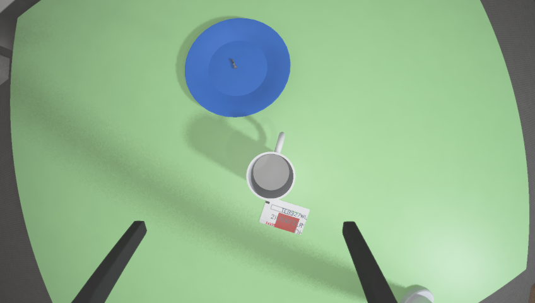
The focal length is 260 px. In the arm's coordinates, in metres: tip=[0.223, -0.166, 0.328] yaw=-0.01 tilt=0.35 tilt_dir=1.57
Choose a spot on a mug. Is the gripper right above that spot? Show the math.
Mug: at (271, 173)
Spot straight below the gripper: (265, 172)
Error right in the picture: about 0.011 m
Error up in the picture: about -0.003 m
Picture right, in the arm's axes = (cos(yaw), sin(yaw)) = (cos(-0.01), sin(-0.01)) = (1.000, -0.010)
Picture up, in the arm's axes = (-sin(yaw), cos(yaw)) = (0.010, 1.000)
Move = error right * picture right + error up * picture up = 0.011 * (1.000, -0.010) + (-0.003) * (0.010, 1.000) = (0.011, -0.003) m
Goal = tip + move = (0.223, -0.166) + (0.011, -0.003) = (0.234, -0.169) m
Length of the move = sqrt(0.011^2 + (-0.003)^2) = 0.011 m
Lined up (within 0.02 m)? 0.011 < 0.02, so yes
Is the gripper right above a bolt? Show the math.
Bolt: at (234, 64)
Spot straight below the gripper: (265, 172)
Error right in the picture: about -0.057 m
Error up in the picture: about 0.209 m
Picture right, in the arm's axes = (cos(yaw), sin(yaw)) = (cos(-0.01), sin(-0.01)) = (1.000, -0.010)
Picture up, in the arm's axes = (-sin(yaw), cos(yaw)) = (0.010, 1.000)
Move = error right * picture right + error up * picture up = -0.057 * (1.000, -0.010) + 0.209 * (0.010, 1.000) = (-0.055, 0.210) m
Goal = tip + move = (0.223, -0.166) + (-0.055, 0.210) = (0.168, 0.044) m
Length of the move = sqrt((-0.055)^2 + 0.210^2) = 0.217 m
Lined up (within 0.02 m)? 0.217 >= 0.02, so no
